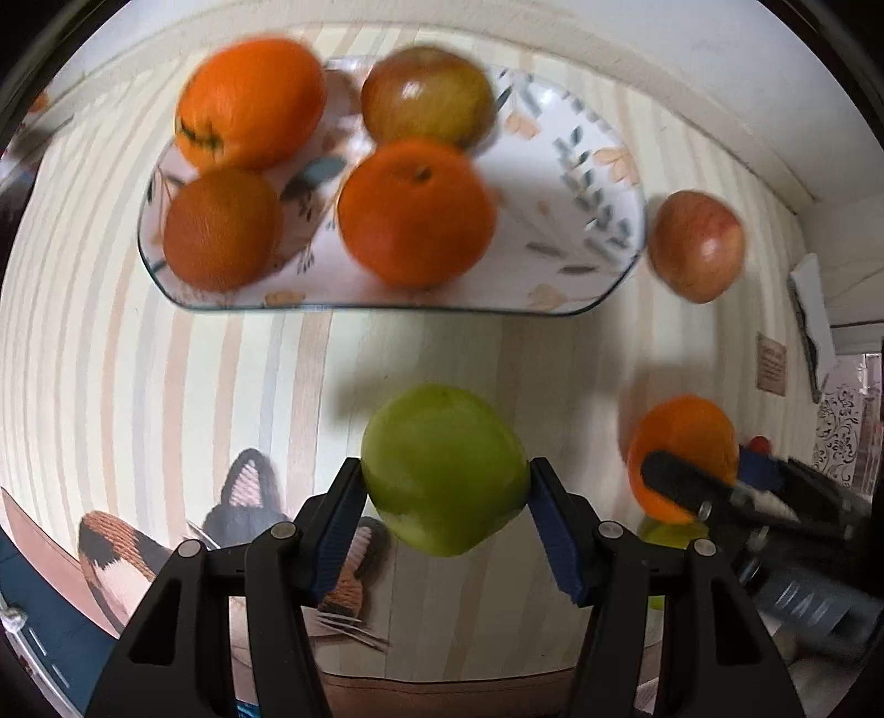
grip width for the green apple at (443, 467) - 48 mm
the floral plate at (559, 175) distance from lens - 161 mm
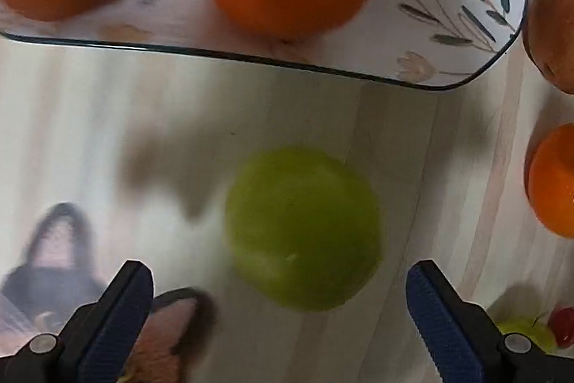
grip width for the green fruit at (300, 214) - 52 mm
the green fruit at (300, 214) distance from lens - 117 mm
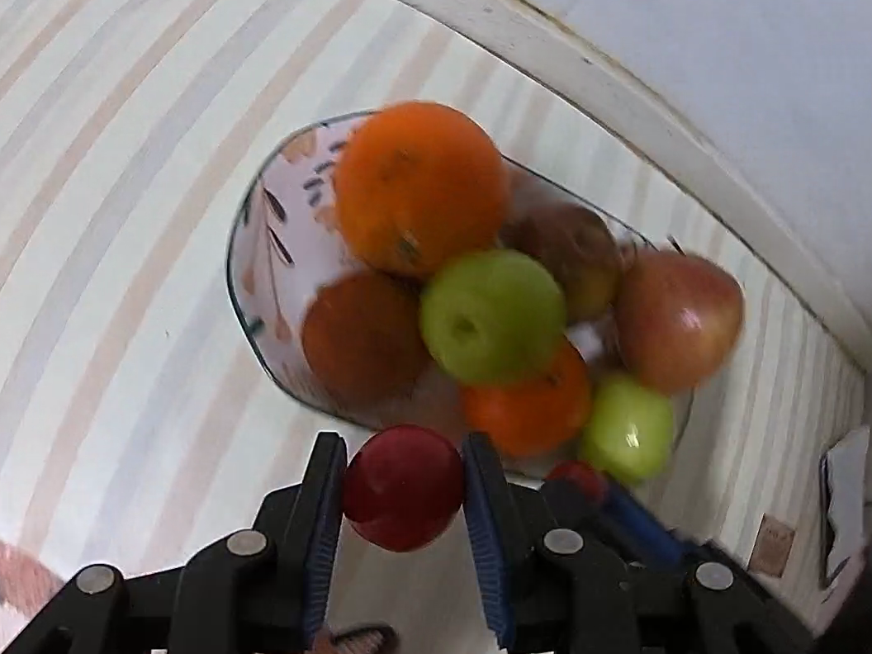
the green apple at (494, 310) distance from lens - 167 mm
